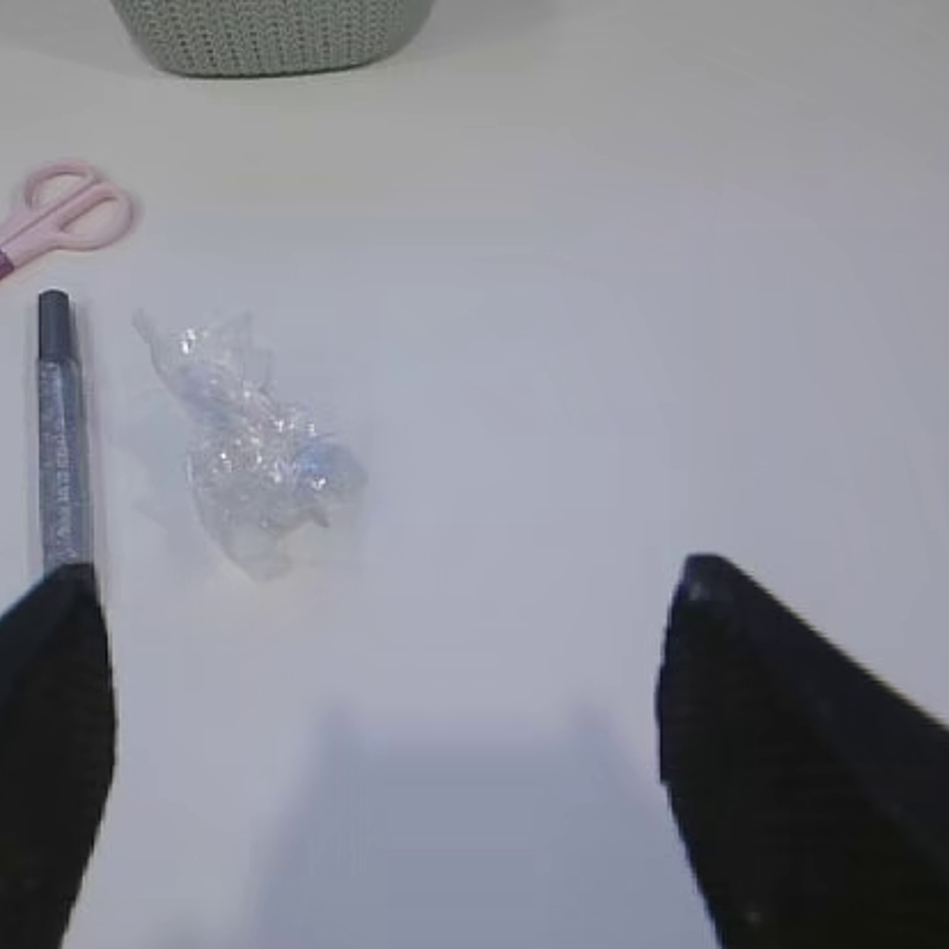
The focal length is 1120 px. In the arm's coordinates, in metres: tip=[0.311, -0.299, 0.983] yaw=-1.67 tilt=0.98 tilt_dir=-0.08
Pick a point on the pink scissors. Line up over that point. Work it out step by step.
Pink scissors: at (37, 228)
Going straight down, the gripper lands at: (388, 877)
Gap right in the image ~ -0.136 m
Gap up in the image ~ 0.243 m
Image right, in the arm's axes = (cos(yaw), sin(yaw)) = (cos(-1.67), sin(-1.67)) = (-0.099, -0.995)
Image up, in the arm's axes = (-sin(yaw), cos(yaw)) = (0.995, -0.099)
Move = gap right * image right + gap up * image up = -0.136 * (-0.099, -0.995) + 0.243 * (0.995, -0.099) = (0.255, 0.111) m
Target = tip + move = (0.311, -0.299) + (0.255, 0.111) = (0.566, -0.188) m
Distance to move = sqrt(0.255**2 + 0.111**2) = 0.278 m
Lined up to begin with (within 0.02 m)? 0.278 >= 0.02, so no
